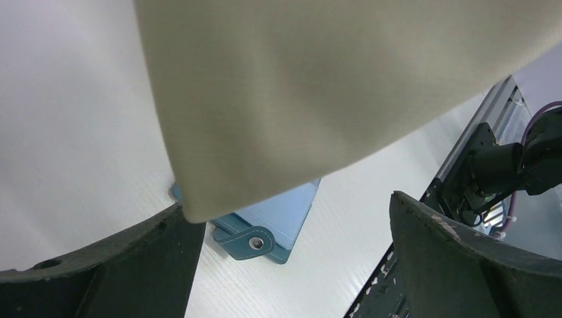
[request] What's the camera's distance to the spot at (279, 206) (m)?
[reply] I'd say 0.260 m.
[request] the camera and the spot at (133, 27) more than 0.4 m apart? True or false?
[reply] False
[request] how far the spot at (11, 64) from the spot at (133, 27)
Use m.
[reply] Estimated: 0.075 m.
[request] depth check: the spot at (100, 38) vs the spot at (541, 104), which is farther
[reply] I'd go with the spot at (541, 104).
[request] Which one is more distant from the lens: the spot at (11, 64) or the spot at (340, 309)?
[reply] My answer is the spot at (340, 309).
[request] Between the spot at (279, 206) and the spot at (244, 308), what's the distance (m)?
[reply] About 0.078 m.
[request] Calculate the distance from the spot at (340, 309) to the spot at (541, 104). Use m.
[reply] 0.623 m
